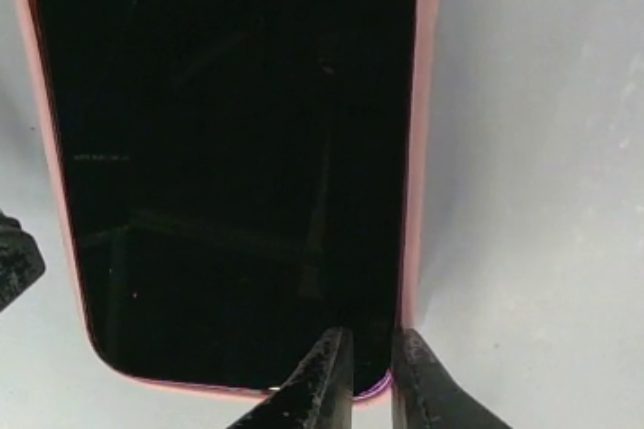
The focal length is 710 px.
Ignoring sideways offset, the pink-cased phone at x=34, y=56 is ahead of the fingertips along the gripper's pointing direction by 4 cm.
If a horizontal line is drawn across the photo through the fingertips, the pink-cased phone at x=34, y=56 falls above it.
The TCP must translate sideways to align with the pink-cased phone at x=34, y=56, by 6 cm left.
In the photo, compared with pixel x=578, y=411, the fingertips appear higher.
